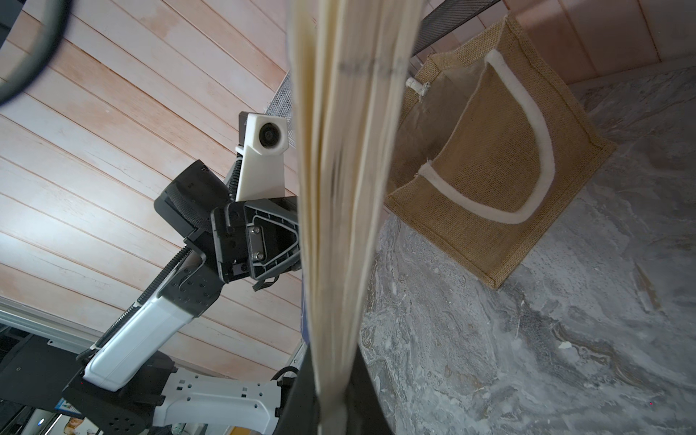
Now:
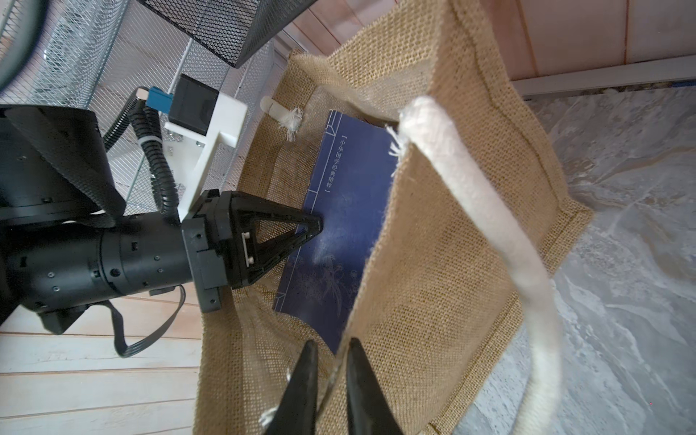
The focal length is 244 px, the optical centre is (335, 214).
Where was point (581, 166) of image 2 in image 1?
[615, 121]
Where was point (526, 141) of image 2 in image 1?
[551, 84]
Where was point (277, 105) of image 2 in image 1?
[416, 82]
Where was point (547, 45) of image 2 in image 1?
[600, 54]
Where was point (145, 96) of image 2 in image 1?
moved
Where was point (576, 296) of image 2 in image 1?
[598, 191]
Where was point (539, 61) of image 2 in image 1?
[597, 66]
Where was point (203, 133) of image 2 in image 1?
moved
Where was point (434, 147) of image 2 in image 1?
[496, 61]
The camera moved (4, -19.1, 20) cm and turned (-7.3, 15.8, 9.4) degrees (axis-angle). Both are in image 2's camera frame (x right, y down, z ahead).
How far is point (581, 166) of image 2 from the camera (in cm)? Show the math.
In image 1: (615, 121)
Lens distortion: small
Corrected for the turn = (615, 121) rotated by (7.3, -15.8, -9.4) degrees = (489, 75)
Disparity in x = 489 - 581 = -92 px
Pixels from centre = 489 - 335 = 154 px
Depth = (focal length * move right - pixels from centre * move ahead) / disparity = (244 * 4 - 154 * 20) / (-92) = (976 - 3080) / (-92) = -2104 / (-92) = 22.9 cm
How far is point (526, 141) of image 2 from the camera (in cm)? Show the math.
In image 1: (551, 84)
Lens distortion: small, but non-square pixels can throw off triangulation
Depth by eye: about 14.1 cm
